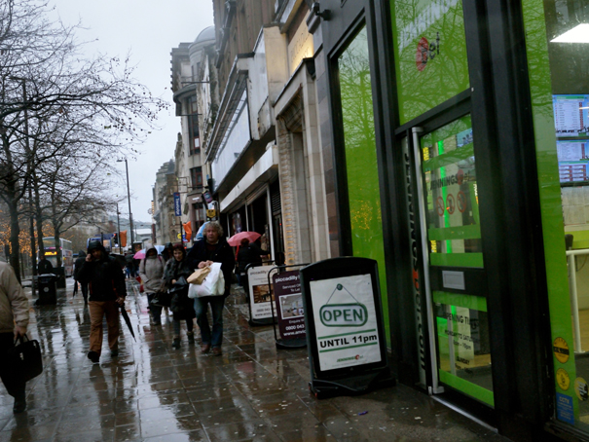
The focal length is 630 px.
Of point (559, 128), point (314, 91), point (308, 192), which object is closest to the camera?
point (559, 128)

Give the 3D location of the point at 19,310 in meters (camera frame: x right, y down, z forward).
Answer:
(-2.78, 0.91, 6.57)

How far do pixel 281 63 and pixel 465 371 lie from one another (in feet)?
38.4

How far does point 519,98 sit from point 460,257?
158cm

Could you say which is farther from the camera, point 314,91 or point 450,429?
point 314,91

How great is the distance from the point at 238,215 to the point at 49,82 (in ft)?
61.4

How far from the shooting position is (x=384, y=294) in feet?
24.3

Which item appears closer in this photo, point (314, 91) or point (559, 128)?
point (559, 128)

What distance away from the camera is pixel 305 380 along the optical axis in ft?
23.7

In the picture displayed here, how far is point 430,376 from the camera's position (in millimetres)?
5981

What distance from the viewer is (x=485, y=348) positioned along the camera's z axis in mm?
5089

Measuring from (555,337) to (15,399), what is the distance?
17.9ft

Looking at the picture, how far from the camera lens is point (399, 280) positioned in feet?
21.5

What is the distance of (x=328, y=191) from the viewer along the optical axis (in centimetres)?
1111

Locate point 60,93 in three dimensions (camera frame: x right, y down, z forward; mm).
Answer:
(-4954, -2698, 13749)

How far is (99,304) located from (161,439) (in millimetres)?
4711

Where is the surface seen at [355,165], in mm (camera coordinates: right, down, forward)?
(784, -701, 8049)

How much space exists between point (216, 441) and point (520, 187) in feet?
10.3

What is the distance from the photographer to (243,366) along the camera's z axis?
27.6ft

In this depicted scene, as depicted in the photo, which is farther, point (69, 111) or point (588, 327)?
point (69, 111)

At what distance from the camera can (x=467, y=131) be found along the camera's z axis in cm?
523

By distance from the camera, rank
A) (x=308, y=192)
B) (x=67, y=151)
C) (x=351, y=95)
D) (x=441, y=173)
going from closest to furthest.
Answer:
(x=441, y=173) → (x=351, y=95) → (x=308, y=192) → (x=67, y=151)

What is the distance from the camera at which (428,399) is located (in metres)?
5.87
